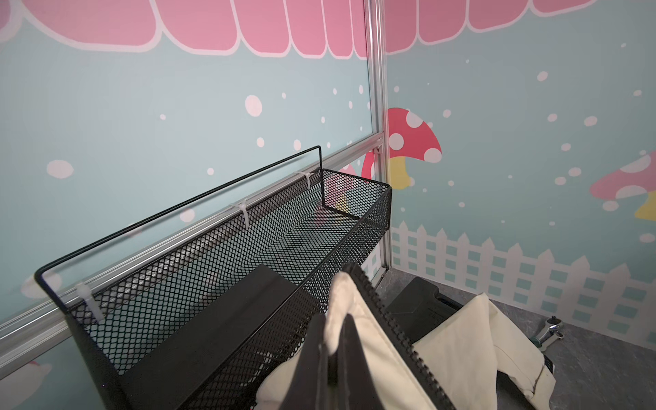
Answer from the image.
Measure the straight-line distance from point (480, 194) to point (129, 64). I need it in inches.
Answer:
~28 in
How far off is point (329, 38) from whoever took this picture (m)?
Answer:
Approximately 0.50 m.
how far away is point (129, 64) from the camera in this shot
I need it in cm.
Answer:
Somewhere near 24 cm.
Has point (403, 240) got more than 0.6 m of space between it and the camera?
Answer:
yes
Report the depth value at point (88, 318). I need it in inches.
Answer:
That's 8 in.
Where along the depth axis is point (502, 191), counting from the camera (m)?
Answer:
0.57 m from the camera.
